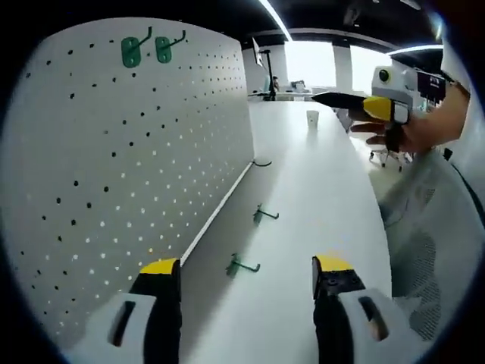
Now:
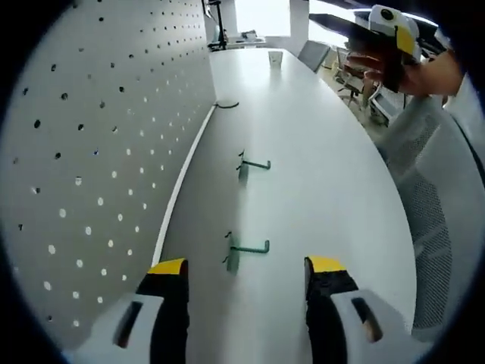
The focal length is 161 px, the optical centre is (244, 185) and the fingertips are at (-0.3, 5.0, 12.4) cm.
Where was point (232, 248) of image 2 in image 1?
[234, 262]
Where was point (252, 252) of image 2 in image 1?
[247, 269]
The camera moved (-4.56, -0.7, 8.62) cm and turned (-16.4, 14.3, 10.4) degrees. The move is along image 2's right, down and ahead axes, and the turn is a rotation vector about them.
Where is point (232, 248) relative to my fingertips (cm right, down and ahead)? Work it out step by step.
Same point in image 1: (234, 262)
Lens distortion: too large to triangulate
Depth by eye ≈ 15.9 cm
Right of the camera ≈ -1.3 cm
Down from the camera ≈ 6.6 cm
Offset = (right, down, depth) − fingertips = (-1.3, 6.6, 15.9) − (-0.3, 5.0, 12.4) = (-1.0, 1.6, 3.5) cm
Would closing now pinch that exact spot? no
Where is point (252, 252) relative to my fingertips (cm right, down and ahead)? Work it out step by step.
Same point in image 1: (247, 269)
Lens distortion: small
Without the rotation = (247, 269) rotated by (16.4, -14.3, -10.4) degrees = (218, 219)
Disparity in x = 218 − 252 = -34 px
Pixels from centre = 218 − 244 = -26 px
Depth = (focal length × move right − pixels from centre × move ahead) / disparity = (161 × (-4.56) − (-26) × 8.62) / (-34) = (-734.16 − (-224.12)) / (-34) = -510.04 / (-34) = 15.0 cm
Right of the camera ≈ 0.8 cm
Down from the camera ≈ 6.8 cm
Offset = (right, down, depth) − fingertips = (0.8, 6.8, 15.0) − (-0.3, 5.0, 12.4) = (1.1, 1.8, 2.6) cm
Would closing now pinch that exact spot? no
